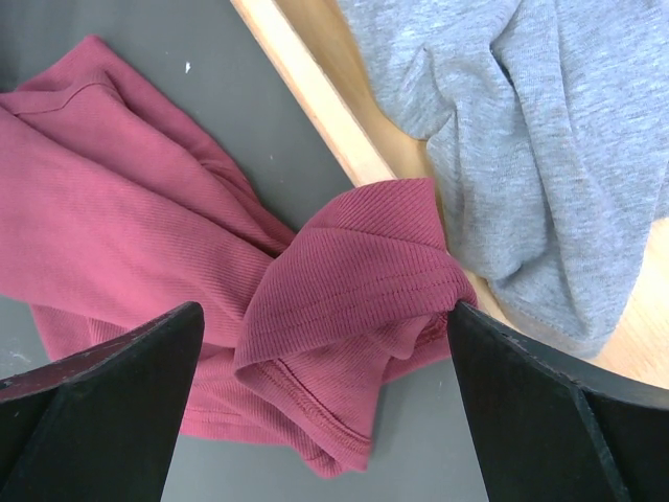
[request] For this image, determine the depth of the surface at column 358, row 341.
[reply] 17.1 cm
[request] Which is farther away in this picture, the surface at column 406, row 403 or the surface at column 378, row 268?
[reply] the surface at column 406, row 403
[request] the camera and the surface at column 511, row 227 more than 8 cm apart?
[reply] yes
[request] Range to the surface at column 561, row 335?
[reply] 18.4 cm
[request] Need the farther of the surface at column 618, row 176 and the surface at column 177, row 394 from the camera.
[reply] the surface at column 618, row 176
